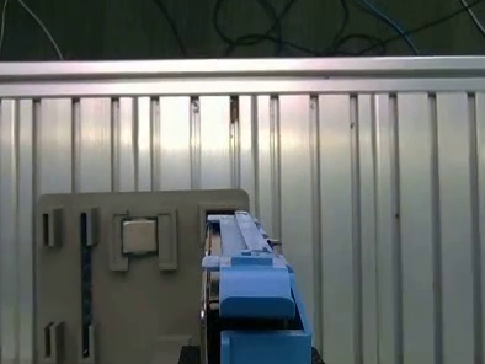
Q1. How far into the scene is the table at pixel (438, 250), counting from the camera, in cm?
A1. approximately 48.7 cm

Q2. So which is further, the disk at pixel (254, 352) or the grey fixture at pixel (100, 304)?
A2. the grey fixture

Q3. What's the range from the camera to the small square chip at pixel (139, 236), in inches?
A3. approximately 18.5 in

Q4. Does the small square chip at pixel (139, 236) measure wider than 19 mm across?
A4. yes

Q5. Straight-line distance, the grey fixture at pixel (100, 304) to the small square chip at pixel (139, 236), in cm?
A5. approximately 7.8 cm

